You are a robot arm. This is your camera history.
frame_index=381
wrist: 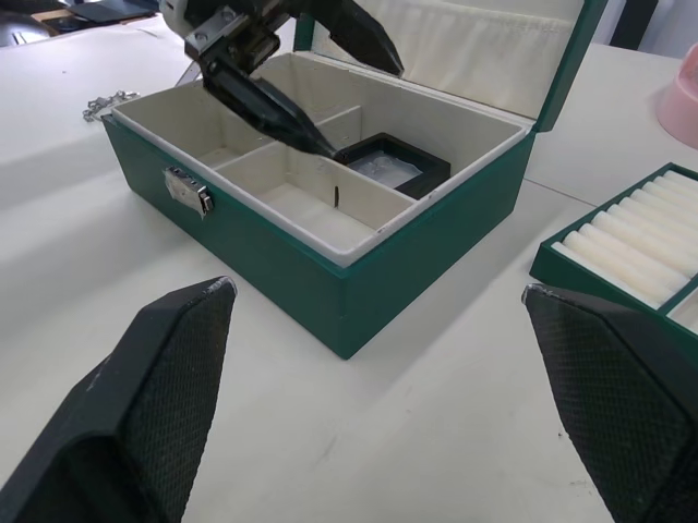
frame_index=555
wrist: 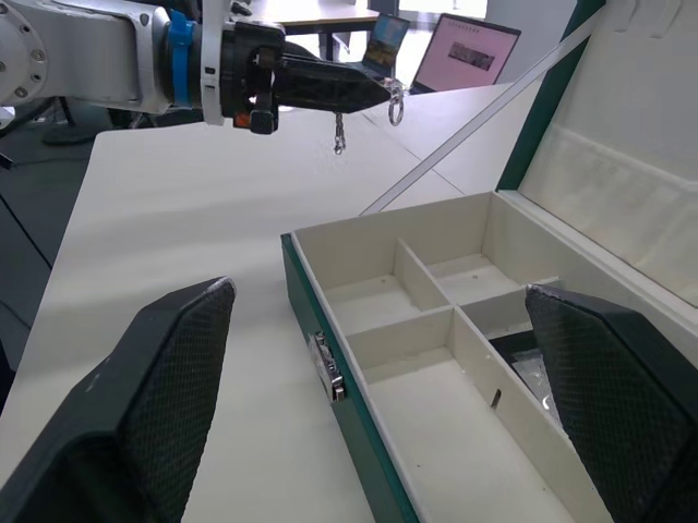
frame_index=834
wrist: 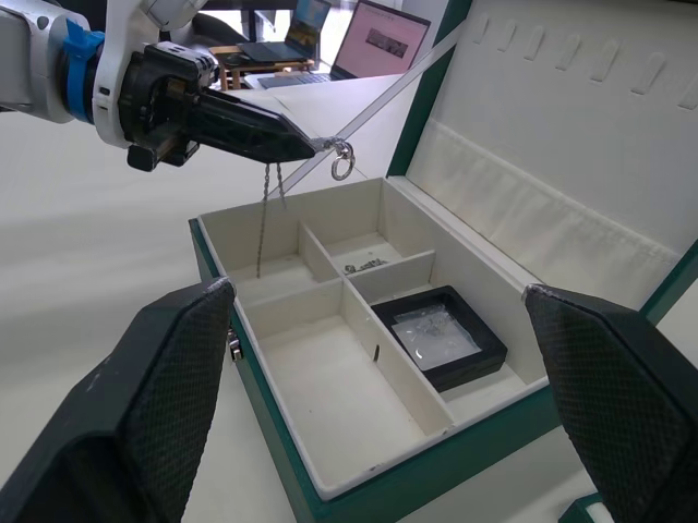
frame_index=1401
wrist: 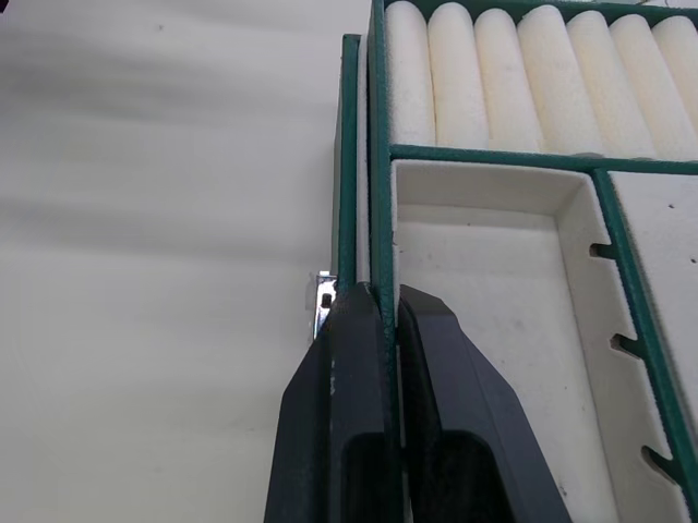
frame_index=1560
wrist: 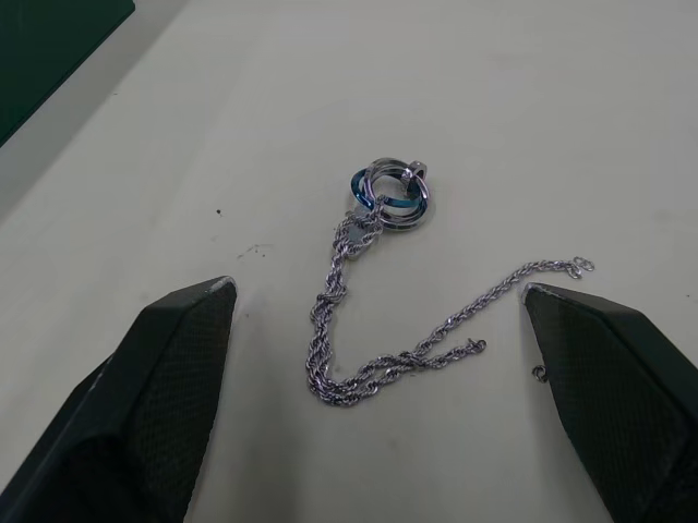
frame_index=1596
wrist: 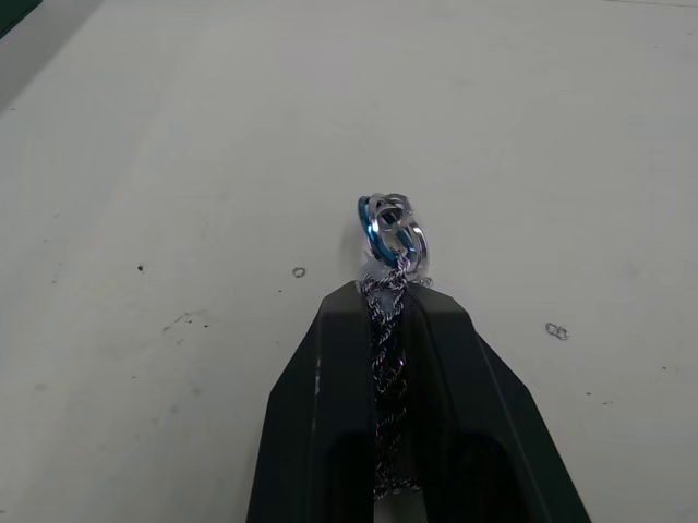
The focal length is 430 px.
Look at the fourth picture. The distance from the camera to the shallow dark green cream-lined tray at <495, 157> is 11.2 cm.
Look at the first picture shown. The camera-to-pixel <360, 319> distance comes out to 19.6 cm.
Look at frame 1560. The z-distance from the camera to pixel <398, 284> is 10.8 cm.
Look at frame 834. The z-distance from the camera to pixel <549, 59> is 26.6 cm.
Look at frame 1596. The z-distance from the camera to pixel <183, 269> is 10.5 cm.
